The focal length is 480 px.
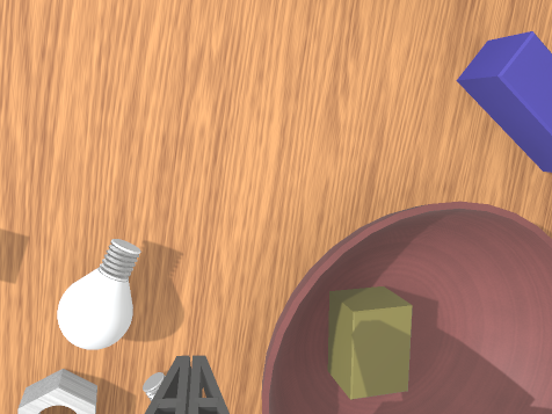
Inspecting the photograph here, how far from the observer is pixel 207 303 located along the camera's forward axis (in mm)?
233

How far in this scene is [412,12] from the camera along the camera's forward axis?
238mm

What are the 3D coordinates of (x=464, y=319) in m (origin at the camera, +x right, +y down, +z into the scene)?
(0.102, 0.061, 0.272)

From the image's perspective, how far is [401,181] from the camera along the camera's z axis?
253mm

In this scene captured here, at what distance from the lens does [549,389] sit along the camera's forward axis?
255 millimetres

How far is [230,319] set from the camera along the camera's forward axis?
0.783ft

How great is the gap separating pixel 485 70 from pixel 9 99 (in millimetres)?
215

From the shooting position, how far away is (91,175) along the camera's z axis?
20.6cm

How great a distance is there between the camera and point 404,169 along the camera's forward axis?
0.252 meters

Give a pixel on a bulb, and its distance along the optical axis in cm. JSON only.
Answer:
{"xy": [100, 300], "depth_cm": 19.0}

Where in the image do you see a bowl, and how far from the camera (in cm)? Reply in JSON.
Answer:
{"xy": [464, 367], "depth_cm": 27.5}

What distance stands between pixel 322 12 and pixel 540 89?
10.6cm

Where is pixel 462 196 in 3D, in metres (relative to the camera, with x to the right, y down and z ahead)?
(0.098, -0.006, 0.266)

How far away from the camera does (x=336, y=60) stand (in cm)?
23.1
